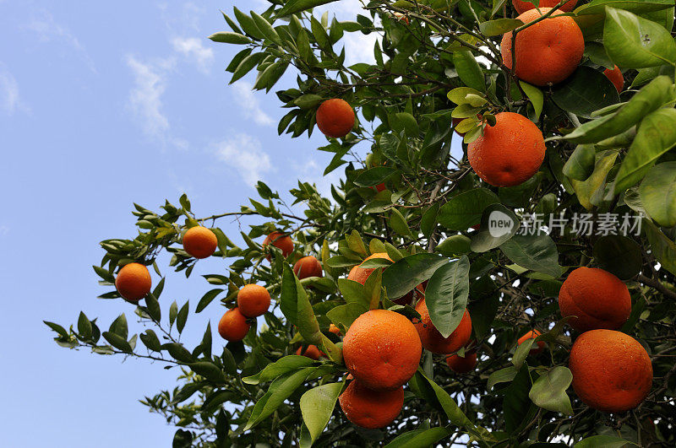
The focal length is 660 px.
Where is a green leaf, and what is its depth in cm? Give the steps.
Position in the image: (448, 295)
Edges: (441, 335), (462, 256)
Size in the image = √((462 − 441)² + (335 − 256)²) = 82 px
Real size ≈ 6.8 cm
Depth = focal length × real size ÷ size in the image = 660 × 6.8 ÷ 82 = 54.7 cm
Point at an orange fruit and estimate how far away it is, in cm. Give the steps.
Position in the image: (610, 370)
Edges: (577, 338), (641, 401)
Size in the image = √((641 − 577)² + (401 − 338)²) = 90 px
Real size ≈ 7.7 cm
Depth = focal length × real size ÷ size in the image = 660 × 7.7 ÷ 90 = 56.5 cm
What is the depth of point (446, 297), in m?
0.542
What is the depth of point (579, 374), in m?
0.581
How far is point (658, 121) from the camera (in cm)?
40.3
